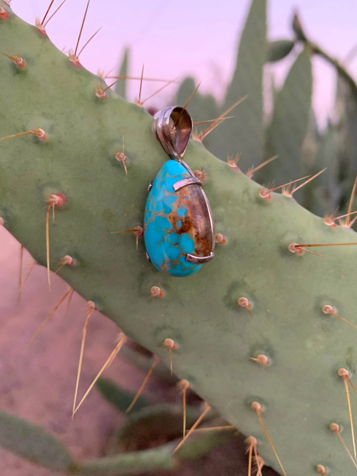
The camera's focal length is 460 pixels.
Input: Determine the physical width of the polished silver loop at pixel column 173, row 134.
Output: Approximately 1cm.
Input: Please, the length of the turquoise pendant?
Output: Approximately 4cm.
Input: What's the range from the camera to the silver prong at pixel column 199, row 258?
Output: Approximately 11cm.
